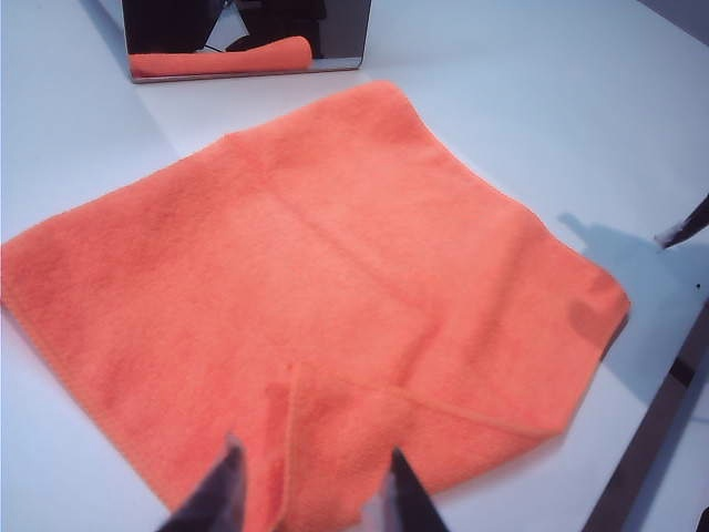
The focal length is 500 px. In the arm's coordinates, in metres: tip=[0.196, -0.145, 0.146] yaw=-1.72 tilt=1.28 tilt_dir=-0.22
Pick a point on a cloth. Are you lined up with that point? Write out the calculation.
Cloth: at (322, 321)
Where the gripper would land, going straight down: below the picture
Offset right in the picture: about 0.018 m
Offset up in the picture: about 0.125 m
Picture right, in the arm's axes = (cos(yaw), sin(yaw)) = (cos(-1.72), sin(-1.72)) = (-0.149, -0.989)
Picture up, in the arm's axes = (-sin(yaw), cos(yaw)) = (0.989, -0.149)
Move = offset right * picture right + offset up * picture up = 0.018 * (-0.149, -0.989) + 0.125 * (0.989, -0.149) = (0.121, -0.036) m
Goal = tip + move = (0.196, -0.145) + (0.121, -0.036) = (0.317, -0.181) m
Length of the move = sqrt(0.121^2 + (-0.036)^2) = 0.126 m
Lined up (within 0.02 m)? 0.126 >= 0.02, so no
